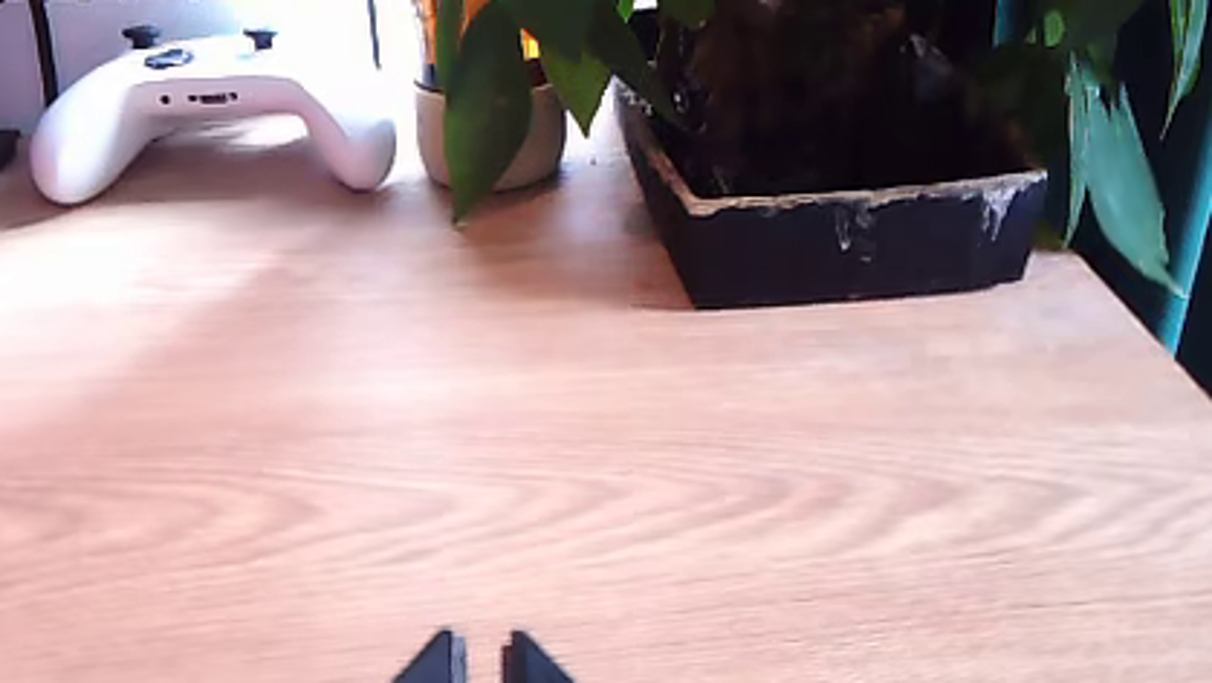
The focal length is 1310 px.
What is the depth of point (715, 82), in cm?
49.7
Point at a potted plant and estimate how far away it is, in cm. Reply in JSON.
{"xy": [820, 157], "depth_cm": 51.0}
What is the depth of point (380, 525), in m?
0.365
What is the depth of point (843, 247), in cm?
44.1
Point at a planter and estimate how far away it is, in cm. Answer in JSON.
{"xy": [953, 235], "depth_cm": 44.0}
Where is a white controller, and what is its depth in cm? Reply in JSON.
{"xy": [143, 96], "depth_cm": 58.0}
